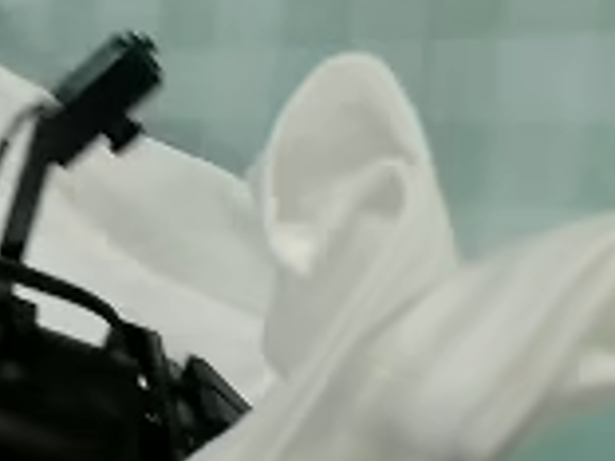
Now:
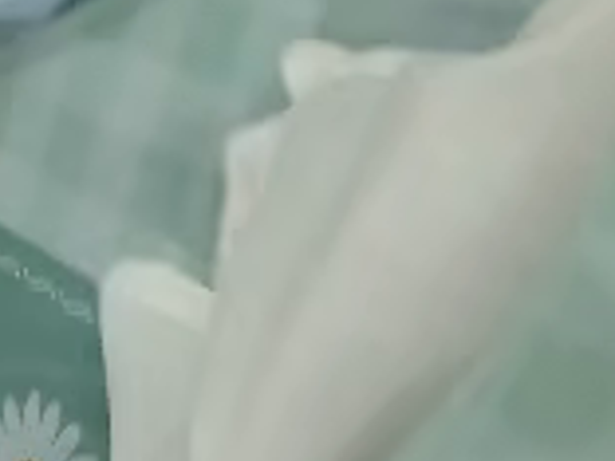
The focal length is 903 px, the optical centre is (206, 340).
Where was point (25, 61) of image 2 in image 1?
out of view
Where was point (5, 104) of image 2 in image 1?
out of view
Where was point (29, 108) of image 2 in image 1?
out of view
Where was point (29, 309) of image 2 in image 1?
out of view
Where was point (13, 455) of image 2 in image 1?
out of view
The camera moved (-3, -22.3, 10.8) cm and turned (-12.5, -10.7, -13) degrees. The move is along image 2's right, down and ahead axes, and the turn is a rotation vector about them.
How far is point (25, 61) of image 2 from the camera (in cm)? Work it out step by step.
Same point in image 1: out of view, so can't triangulate
Depth: about 55.3 cm
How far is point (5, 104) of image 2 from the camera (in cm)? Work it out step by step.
Same point in image 1: out of view, so can't triangulate
Depth: about 56.5 cm
